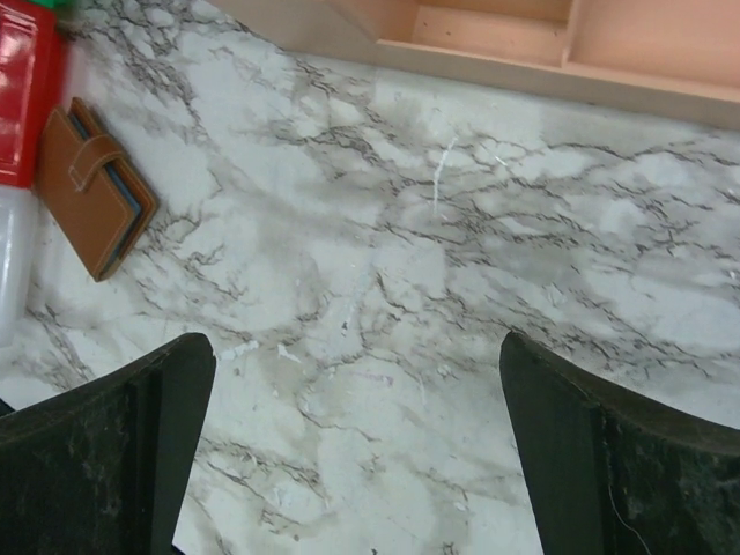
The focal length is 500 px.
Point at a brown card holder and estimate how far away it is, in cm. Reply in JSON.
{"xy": [97, 197], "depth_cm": 33.0}
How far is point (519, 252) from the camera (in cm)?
24.6
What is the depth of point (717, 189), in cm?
21.1
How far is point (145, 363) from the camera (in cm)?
11.6
